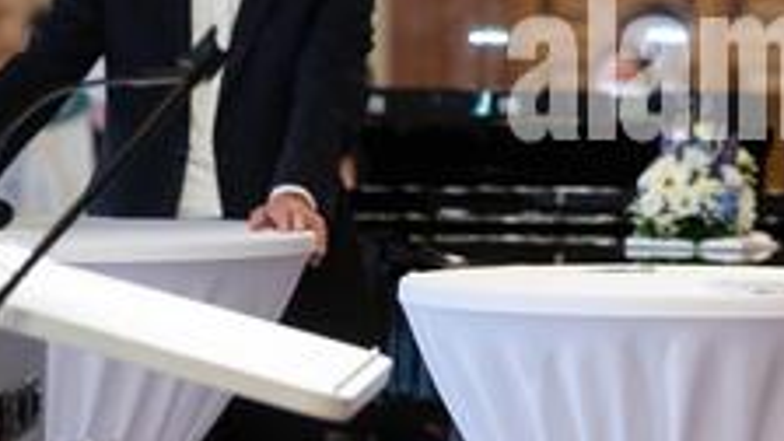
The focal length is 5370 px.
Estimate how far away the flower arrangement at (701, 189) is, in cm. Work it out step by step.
Opposite edges: (627, 207), (758, 206)
Actual size ≈ 26.4 cm
Apparent size = sqrt((758 - 627)^2 + (207 - 206)^2) = 131 px
Distance = focal length * actual size / apparent size = 5370 * 26.4 / 131 = 1082.2 cm
